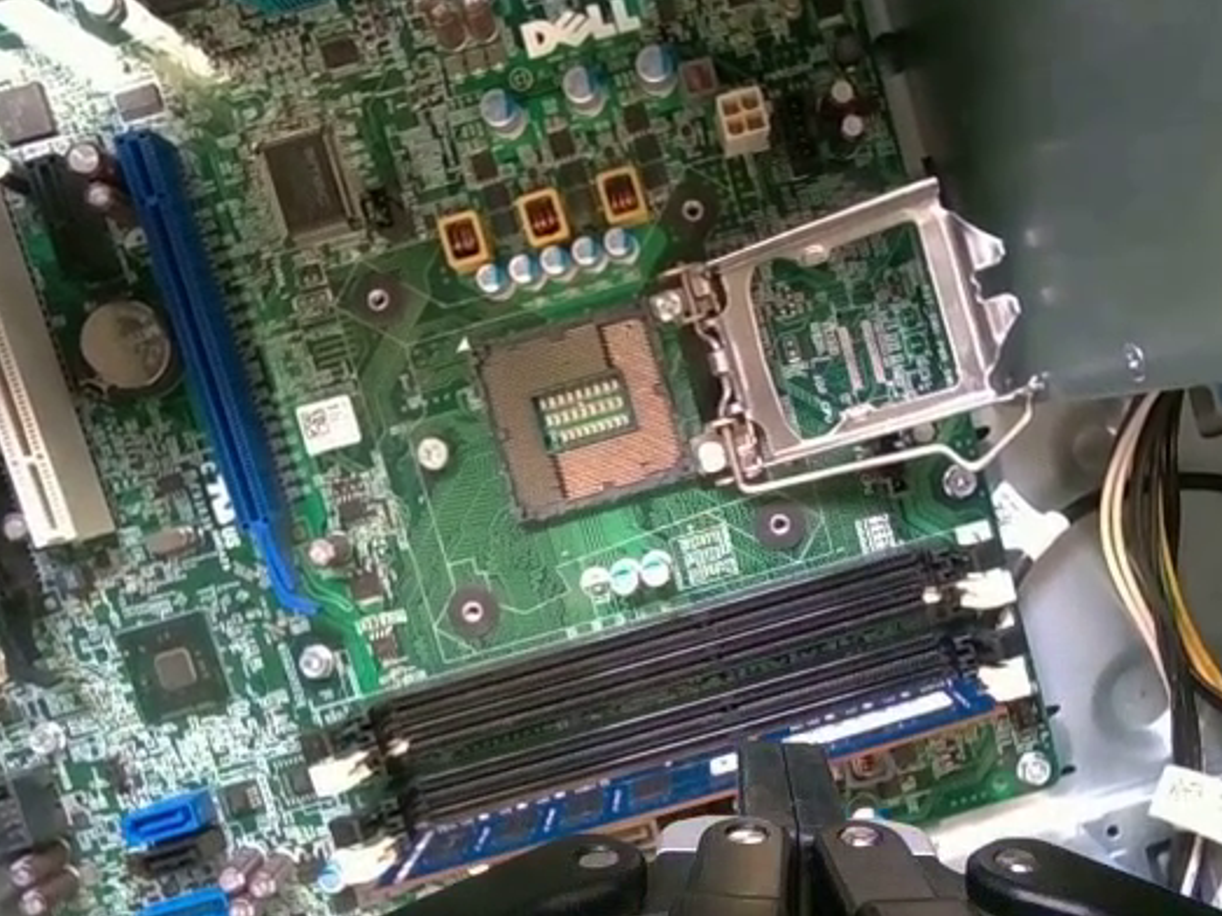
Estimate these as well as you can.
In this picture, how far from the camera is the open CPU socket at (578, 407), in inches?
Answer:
8.4 inches
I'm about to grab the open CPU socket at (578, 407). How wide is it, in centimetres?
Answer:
4.0 centimetres
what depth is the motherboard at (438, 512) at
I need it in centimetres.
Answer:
21.5 centimetres
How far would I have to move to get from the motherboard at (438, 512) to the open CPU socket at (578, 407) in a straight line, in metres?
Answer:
0.041 metres
